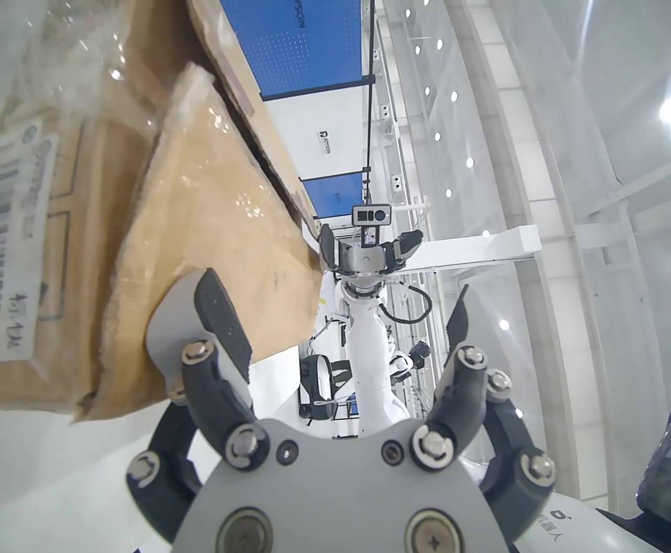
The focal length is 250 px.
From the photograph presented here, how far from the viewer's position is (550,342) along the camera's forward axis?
470.8 centimetres

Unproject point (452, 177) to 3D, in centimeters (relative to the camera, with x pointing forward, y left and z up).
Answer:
(622.8, -273.7, 249.8)

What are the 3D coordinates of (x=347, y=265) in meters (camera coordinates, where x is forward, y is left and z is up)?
(0.355, -0.007, 0.015)

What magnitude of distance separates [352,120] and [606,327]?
17.890ft

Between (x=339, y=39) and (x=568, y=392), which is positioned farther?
(x=568, y=392)

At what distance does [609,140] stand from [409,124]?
432.5 centimetres

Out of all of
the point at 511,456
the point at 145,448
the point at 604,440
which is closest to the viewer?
the point at 511,456

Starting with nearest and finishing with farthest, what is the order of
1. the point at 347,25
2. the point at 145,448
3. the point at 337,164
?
the point at 145,448 → the point at 347,25 → the point at 337,164

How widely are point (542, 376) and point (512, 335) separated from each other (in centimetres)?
94.8

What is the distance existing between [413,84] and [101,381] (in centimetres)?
852.8

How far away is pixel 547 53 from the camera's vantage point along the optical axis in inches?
160.61

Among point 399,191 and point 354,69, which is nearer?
point 354,69

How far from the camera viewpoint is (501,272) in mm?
5601

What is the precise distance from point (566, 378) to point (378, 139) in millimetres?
6713

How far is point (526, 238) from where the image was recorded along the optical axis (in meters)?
4.552

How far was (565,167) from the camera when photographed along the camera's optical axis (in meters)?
4.415

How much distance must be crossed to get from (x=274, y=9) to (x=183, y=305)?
93.07 inches

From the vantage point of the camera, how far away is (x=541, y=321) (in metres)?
4.864

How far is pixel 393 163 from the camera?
661.1 cm

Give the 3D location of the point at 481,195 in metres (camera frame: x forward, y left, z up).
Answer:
(5.566, -3.113, 1.825)

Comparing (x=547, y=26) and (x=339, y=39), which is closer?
(x=339, y=39)

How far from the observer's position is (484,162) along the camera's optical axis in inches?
212.52

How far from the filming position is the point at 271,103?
227.9 centimetres
